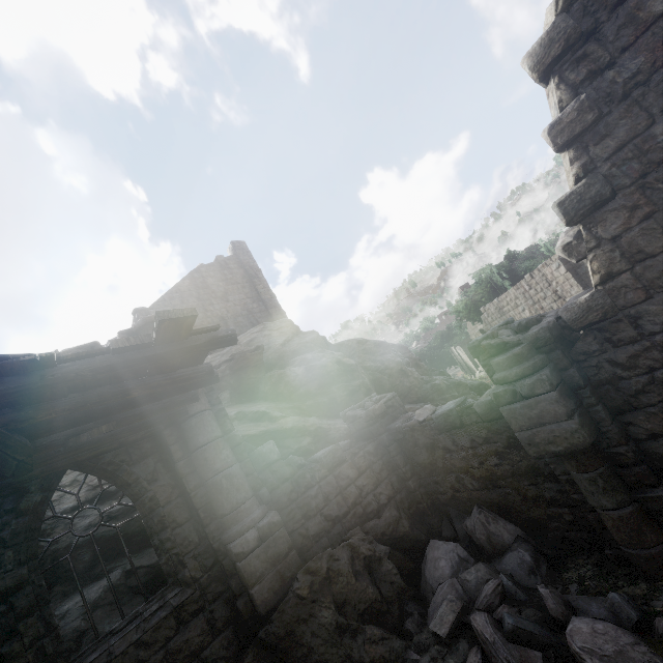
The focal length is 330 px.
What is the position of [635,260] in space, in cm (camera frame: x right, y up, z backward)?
(420, 98, -458)

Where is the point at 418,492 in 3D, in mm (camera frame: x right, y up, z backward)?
(2269, -4225, -8695)

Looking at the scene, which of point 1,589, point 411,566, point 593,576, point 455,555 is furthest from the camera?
point 411,566

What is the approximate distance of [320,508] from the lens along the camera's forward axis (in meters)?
7.60

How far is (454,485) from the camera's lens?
8039 millimetres

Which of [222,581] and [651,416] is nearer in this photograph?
[651,416]

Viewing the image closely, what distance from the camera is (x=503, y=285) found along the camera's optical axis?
31.1 metres

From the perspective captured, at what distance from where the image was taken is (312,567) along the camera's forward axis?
5.73 metres

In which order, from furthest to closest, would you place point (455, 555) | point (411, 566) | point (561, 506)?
1. point (411, 566)
2. point (455, 555)
3. point (561, 506)

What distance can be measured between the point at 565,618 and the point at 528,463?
2421mm

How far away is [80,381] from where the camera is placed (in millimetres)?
3256

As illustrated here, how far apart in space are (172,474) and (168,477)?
8 cm

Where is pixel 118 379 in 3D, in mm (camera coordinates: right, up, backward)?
(-2639, -597, -4109)

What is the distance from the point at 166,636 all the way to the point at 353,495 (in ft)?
14.2

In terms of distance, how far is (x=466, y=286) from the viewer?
4322cm

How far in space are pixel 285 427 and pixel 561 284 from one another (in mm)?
15286

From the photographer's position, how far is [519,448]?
258 inches

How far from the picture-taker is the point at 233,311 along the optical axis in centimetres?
2509

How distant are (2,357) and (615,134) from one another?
7300mm

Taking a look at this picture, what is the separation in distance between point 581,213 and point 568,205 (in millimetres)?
221

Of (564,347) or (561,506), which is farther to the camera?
(561,506)

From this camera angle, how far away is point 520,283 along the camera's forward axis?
766 inches

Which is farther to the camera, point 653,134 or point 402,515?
point 402,515
